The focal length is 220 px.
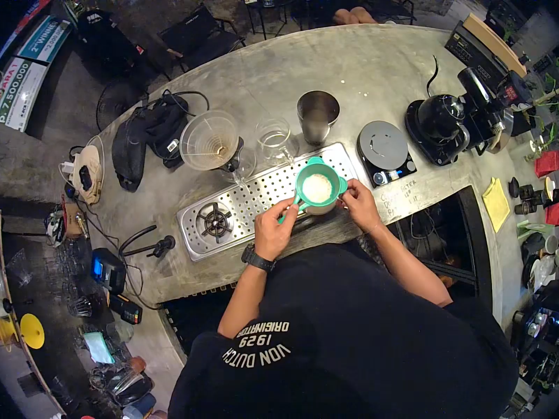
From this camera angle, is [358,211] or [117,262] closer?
[358,211]

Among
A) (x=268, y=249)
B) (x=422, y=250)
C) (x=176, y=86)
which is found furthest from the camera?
(x=422, y=250)

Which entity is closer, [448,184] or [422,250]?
[448,184]

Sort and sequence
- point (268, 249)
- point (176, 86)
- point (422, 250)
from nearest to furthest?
point (268, 249) < point (176, 86) < point (422, 250)

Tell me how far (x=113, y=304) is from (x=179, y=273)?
16.07 inches

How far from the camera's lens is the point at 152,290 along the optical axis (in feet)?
1.972

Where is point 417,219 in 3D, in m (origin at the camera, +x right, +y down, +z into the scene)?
(0.940, 0.060, 1.253)

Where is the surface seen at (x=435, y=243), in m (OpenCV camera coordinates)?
(1.114, 0.235, 1.233)

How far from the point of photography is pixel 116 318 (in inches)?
23.50

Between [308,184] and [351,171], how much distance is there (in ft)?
0.522

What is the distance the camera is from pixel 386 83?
0.566 meters

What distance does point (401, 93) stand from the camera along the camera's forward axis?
0.552m

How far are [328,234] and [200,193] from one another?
380 mm

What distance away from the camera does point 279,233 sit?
0.381 m

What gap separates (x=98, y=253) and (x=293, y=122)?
0.875 m

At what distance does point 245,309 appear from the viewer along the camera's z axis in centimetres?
37.8

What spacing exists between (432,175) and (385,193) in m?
0.177

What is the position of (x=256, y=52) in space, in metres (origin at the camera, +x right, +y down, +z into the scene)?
(-0.087, -0.563, 0.615)

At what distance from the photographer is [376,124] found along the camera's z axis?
0.536 meters

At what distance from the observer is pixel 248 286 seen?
0.386 meters

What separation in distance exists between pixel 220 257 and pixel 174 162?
1.005 ft

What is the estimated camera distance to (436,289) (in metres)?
0.319

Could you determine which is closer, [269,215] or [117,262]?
[269,215]
